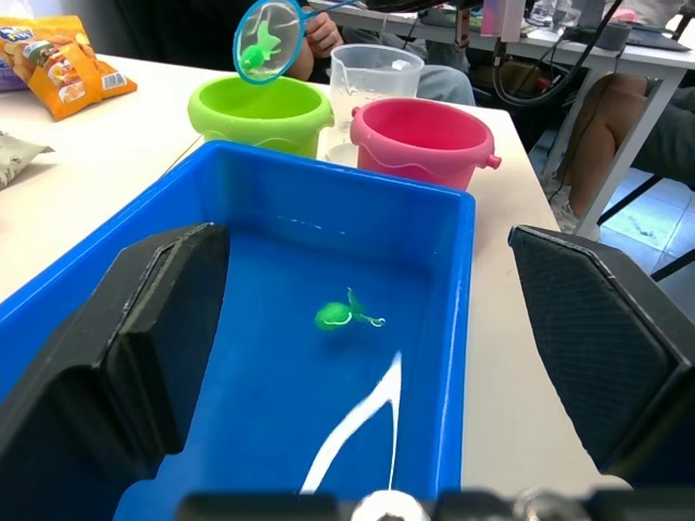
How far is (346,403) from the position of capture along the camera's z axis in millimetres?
226

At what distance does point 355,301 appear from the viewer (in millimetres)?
285

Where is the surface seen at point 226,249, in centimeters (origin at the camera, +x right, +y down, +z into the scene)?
(-2.6, -0.2, 9.4)

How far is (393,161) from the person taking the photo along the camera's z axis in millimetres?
314

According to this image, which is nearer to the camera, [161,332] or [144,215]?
[161,332]

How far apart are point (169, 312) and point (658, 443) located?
7.3 centimetres

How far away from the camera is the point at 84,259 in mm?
211

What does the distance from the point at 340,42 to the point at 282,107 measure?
0.586 metres

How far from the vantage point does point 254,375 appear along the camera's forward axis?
23.7 cm

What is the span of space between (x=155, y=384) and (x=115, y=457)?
1.2 cm

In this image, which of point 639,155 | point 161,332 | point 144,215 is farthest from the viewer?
point 639,155

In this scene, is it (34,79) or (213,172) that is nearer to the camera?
(213,172)

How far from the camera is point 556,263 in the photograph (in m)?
0.081

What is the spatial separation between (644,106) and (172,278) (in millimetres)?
1417

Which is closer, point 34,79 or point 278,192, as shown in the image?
point 278,192

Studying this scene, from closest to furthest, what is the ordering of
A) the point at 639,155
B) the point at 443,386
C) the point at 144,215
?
the point at 443,386
the point at 144,215
the point at 639,155

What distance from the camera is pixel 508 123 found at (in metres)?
0.620

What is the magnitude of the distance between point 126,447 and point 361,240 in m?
0.264

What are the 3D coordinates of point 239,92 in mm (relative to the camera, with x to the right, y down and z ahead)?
(-99, -154, 398)

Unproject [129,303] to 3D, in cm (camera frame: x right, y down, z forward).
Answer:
(-3.1, 0.7, 6.1)

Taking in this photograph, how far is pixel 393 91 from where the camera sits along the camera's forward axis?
0.426m

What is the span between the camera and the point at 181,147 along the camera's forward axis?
48.0 centimetres

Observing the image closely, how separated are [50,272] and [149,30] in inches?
38.49
